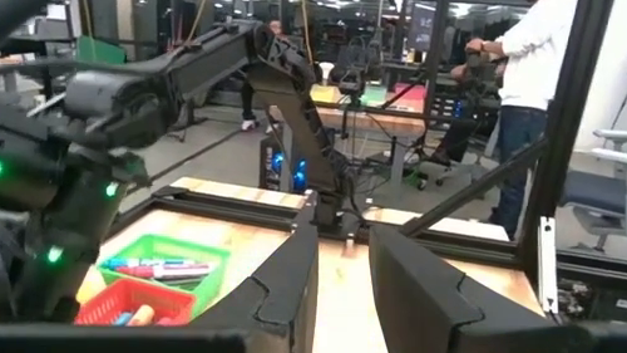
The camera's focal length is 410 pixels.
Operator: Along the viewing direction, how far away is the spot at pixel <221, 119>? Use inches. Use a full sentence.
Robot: The spot at pixel <221, 119> has a depth from the camera of 201.6 in.
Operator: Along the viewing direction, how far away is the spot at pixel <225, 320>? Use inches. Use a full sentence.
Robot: The spot at pixel <225, 320> has a depth from the camera of 2.3 in.
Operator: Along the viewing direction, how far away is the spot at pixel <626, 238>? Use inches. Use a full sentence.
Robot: The spot at pixel <626, 238> has a depth from the camera of 74.6 in.
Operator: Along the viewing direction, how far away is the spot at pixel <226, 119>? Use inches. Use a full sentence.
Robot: The spot at pixel <226, 119> has a depth from the camera of 201.8 in.
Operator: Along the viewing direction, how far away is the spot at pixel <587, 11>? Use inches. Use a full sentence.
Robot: The spot at pixel <587, 11> has a depth from the camera of 22.4 in.
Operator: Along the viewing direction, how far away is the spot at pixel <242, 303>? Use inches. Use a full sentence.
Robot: The spot at pixel <242, 303> has a depth from the camera of 2.5 in.
